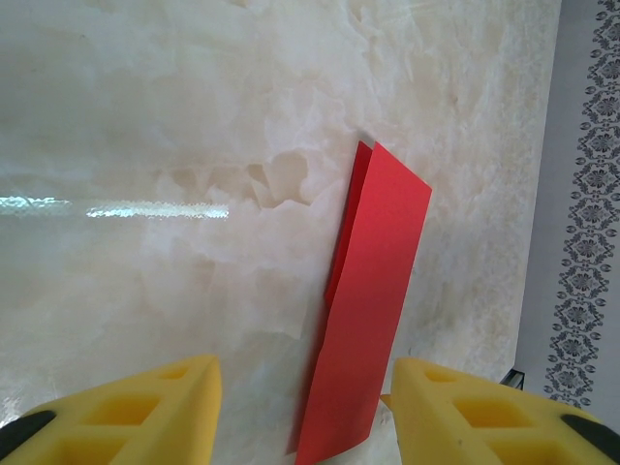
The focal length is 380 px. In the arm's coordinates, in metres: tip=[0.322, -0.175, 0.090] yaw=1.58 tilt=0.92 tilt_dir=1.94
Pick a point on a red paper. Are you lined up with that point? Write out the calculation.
Red paper: at (388, 201)
Going straight down, the gripper lands at: (147, 304)
Offset right in the picture ~ 0.167 m
Offset up in the picture ~ 0.029 m
Picture right, in the arm's axes = (cos(yaw), sin(yaw)) = (cos(1.58), sin(1.58)) = (-0.009, 1.000)
Picture up, in the arm's axes = (-sin(yaw), cos(yaw)) = (-1.000, -0.009)
Move = offset right * picture right + offset up * picture up = 0.167 * (-0.009, 1.000) + 0.029 * (-1.000, -0.009) = (-0.031, 0.167) m
Target = tip + move = (0.322, -0.175) + (-0.031, 0.167) = (0.291, -0.008) m
Length of the move = sqrt((-0.031)**2 + 0.167**2) = 0.170 m
Lined up (within 0.02 m)? 0.170 >= 0.02, so no
